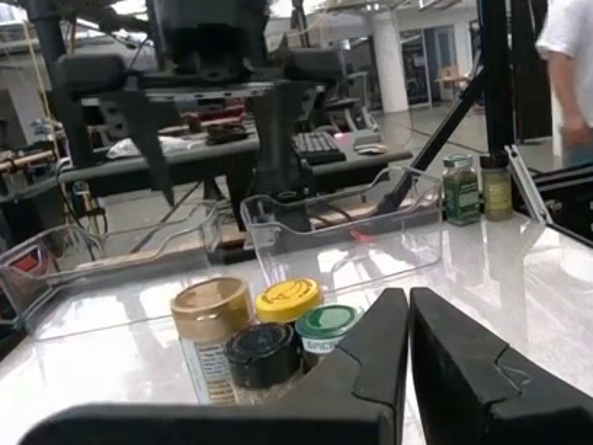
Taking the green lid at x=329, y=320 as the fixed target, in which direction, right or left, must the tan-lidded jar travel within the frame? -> right
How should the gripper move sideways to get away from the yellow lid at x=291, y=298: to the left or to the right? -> right
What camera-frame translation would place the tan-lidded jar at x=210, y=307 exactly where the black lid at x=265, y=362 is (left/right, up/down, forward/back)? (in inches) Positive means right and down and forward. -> (+2.0, +0.9, -2.3)
